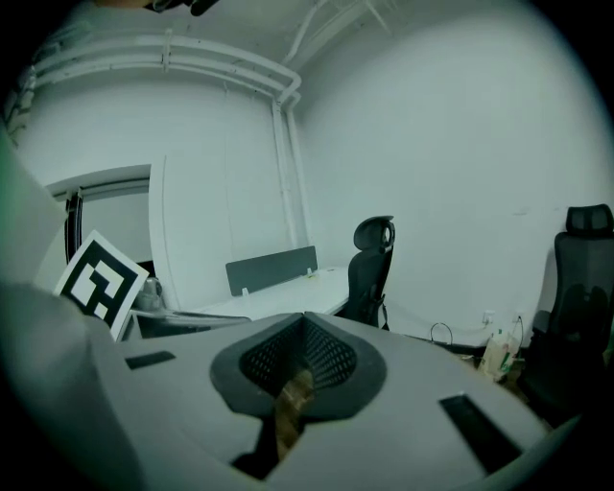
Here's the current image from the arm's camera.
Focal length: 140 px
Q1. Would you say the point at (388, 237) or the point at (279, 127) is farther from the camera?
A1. It's the point at (279, 127).

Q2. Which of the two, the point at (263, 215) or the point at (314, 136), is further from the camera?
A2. I'd go with the point at (314, 136).

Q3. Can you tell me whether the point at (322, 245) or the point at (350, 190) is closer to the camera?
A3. Should be the point at (350, 190).

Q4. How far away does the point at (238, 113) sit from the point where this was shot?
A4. I'd say 3.5 feet.

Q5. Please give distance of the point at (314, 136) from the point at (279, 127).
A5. My estimate is 1.3 feet.

